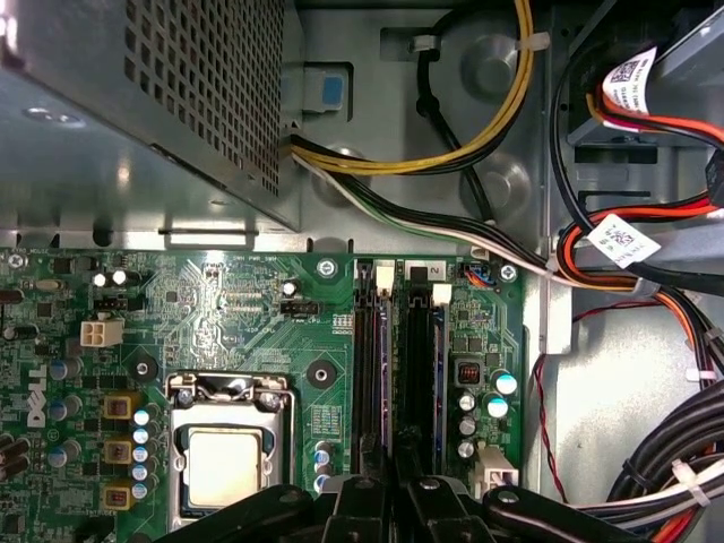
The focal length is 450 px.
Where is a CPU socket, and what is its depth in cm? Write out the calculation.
Position in the image: (232, 465)
Edges: (169, 451), (293, 447)
Apparent span = √((293 - 169)² + (451 - 447)²) = 124 px
True span ≈ 5.0 cm
Depth = focal length · true span / apparent span = 450 · 5.0 / 124 = 18.1 cm
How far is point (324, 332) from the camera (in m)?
0.183
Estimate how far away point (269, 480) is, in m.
0.177
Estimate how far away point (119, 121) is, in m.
0.061
